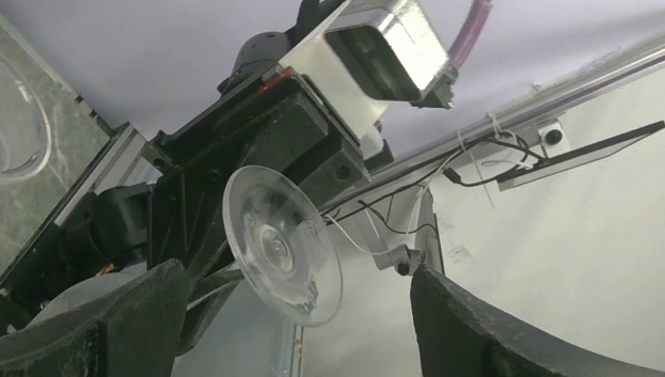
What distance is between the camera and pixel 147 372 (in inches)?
4.34

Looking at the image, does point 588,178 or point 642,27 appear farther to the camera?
point 588,178

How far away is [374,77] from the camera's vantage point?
0.211 metres

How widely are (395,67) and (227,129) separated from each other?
83 millimetres

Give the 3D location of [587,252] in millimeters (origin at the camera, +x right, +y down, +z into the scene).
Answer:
(673, 170, 1225)

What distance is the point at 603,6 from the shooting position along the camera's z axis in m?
0.676

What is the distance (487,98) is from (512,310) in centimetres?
84.5

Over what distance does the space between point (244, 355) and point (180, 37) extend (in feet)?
1.955

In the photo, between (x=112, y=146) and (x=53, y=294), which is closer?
(x=53, y=294)

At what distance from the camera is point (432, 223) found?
873 millimetres

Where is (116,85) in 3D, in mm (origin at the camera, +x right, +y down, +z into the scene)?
(-348, -165, 734)

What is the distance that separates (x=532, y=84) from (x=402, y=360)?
1.011 metres

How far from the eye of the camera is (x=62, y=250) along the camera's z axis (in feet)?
1.760

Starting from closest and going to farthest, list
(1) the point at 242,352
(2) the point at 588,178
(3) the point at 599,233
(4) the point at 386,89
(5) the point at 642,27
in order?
(4) the point at 386,89 < (5) the point at 642,27 < (1) the point at 242,352 < (2) the point at 588,178 < (3) the point at 599,233

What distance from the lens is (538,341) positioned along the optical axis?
82mm

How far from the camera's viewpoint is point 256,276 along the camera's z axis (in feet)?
0.557

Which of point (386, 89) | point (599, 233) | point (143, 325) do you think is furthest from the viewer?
point (599, 233)

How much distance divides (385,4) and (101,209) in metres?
0.433

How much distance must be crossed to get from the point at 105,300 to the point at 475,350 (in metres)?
0.079

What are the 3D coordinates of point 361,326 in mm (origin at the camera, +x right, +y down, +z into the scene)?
(84, 409, 1352)

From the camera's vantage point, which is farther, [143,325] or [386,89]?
[386,89]

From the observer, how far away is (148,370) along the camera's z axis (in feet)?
0.362

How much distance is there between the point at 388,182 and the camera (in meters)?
0.817
